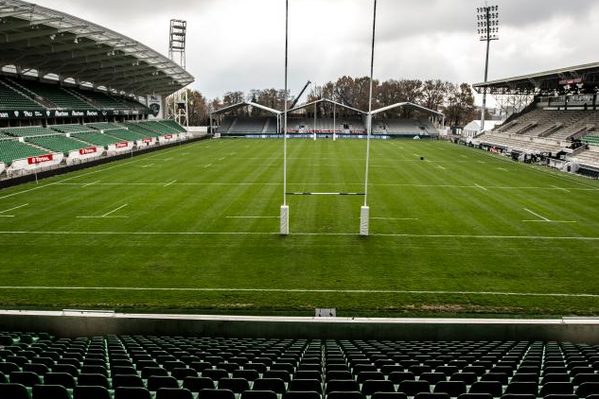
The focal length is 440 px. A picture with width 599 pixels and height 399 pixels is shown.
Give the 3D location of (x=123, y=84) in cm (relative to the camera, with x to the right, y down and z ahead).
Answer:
(-3043, -1992, 7844)

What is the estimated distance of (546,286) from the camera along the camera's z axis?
15219mm

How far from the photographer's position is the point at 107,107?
7337cm

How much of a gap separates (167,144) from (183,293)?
2457 inches

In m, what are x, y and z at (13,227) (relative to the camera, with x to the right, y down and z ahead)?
(-14.61, 1.47, 23.28)

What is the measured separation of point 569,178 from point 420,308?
34.8m

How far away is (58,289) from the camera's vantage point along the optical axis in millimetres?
15431

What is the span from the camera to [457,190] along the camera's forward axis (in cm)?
3277

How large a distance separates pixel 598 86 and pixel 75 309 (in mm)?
69729

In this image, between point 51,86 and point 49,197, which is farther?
point 51,86

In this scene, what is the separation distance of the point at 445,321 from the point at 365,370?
14.5 feet

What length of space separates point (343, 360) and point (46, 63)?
63104 millimetres

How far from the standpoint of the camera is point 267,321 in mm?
11171

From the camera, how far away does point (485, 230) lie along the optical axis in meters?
22.3

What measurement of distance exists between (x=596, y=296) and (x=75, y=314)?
52.8 feet

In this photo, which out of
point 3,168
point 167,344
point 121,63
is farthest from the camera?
point 121,63

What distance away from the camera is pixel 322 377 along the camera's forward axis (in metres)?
7.04

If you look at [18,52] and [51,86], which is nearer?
[18,52]

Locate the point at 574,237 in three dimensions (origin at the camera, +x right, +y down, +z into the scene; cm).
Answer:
(1369, 192, 2100)

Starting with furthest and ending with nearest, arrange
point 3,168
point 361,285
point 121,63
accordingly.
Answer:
point 121,63, point 3,168, point 361,285

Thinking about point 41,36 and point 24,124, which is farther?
point 24,124

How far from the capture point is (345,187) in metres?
34.4

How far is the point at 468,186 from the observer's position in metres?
34.4
